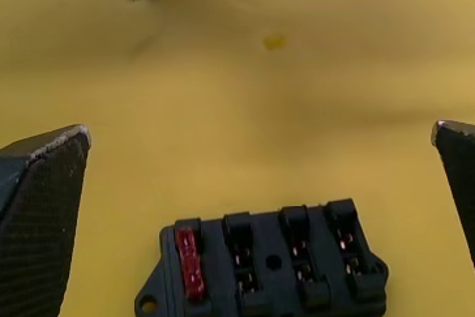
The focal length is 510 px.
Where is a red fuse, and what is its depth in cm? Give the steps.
Position in the image: (184, 238)
Opposite edges: (184, 229), (197, 302)
Span in pixels = √((197 − 184)² + (302 − 229)²) = 74 px
Actual span ≈ 2.0 cm
Distance = focal length × actual span / span in pixels = 510 × 2.0 / 74 = 13.8 cm
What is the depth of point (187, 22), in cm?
25.2
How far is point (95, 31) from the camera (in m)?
0.25
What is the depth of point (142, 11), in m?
0.26
